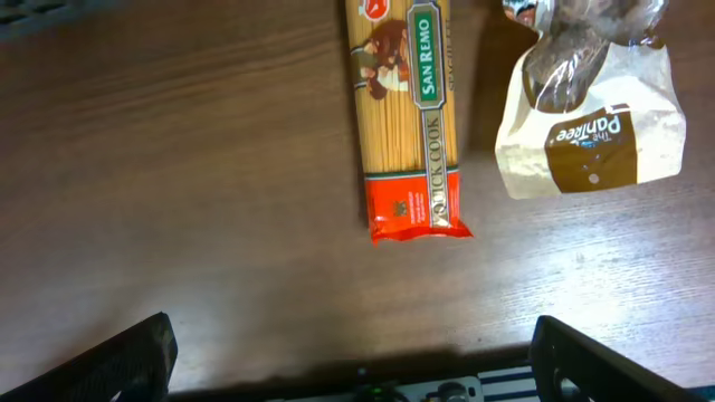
Query: Give the straight-line distance between the packet near (x=592, y=135) and the tool tip. I need it in cm.
Result: I'd put it at 29.0 centimeters.
